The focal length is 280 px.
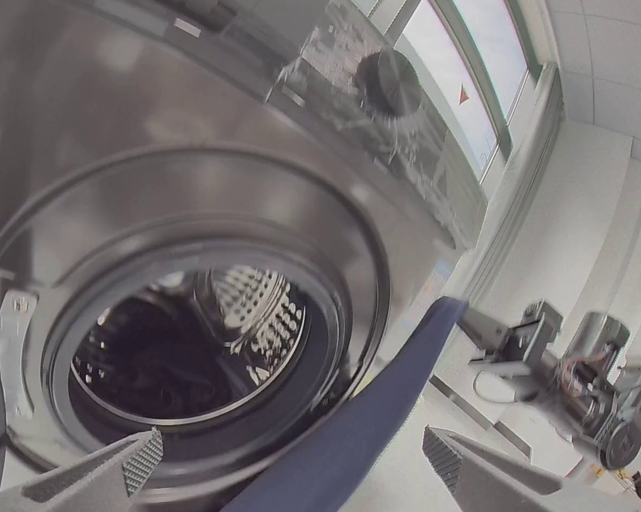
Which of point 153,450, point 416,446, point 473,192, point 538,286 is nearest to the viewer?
point 153,450

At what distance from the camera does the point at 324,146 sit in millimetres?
207

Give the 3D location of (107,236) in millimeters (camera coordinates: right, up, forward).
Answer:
(-135, 16, 149)

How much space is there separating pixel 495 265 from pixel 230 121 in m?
2.399

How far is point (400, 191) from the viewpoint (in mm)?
270

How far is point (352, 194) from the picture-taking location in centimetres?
24.4

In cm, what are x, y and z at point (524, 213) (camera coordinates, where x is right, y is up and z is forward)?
(173.9, 40.1, 212.8)

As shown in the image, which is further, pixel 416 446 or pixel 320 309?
pixel 416 446

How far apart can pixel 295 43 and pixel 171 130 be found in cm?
9.5

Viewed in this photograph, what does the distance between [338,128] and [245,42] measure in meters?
0.089

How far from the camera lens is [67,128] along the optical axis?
0.111 m

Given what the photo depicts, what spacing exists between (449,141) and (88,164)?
33.2 cm

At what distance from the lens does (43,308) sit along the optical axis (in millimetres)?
133

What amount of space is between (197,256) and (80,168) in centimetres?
9.6

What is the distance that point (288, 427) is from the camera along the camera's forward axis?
34.8 centimetres

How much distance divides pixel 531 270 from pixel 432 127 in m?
2.457

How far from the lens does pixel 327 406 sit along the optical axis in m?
0.376

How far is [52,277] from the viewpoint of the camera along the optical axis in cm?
13.4

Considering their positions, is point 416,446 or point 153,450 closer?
point 153,450

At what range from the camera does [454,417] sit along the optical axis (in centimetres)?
183.5

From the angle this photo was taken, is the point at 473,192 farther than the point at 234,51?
Yes

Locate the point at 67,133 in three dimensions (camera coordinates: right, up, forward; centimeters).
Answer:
(-13.5, 7.4, 11.2)

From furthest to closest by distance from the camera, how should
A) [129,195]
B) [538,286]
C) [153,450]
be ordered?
1. [538,286]
2. [129,195]
3. [153,450]
